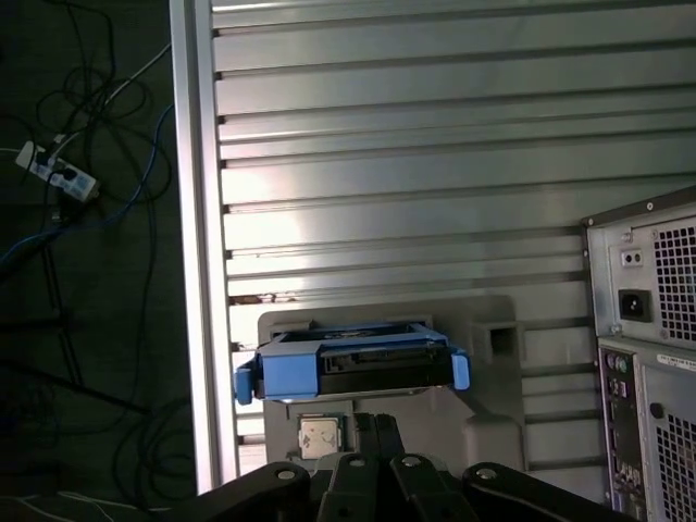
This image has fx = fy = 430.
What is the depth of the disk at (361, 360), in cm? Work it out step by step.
Physical size ~ 11.1 cm
Endpoints: (238, 369), (465, 353)
Apparent size = sqrt((465 - 238)**2 + (369 - 353)**2) = 228 px
Distance from the camera = focal length * physical size / apparent size = 430 * 11.1 / 228 = 20.9 cm
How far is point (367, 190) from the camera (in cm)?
37.5
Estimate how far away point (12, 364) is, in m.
0.94
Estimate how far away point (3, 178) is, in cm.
119.2
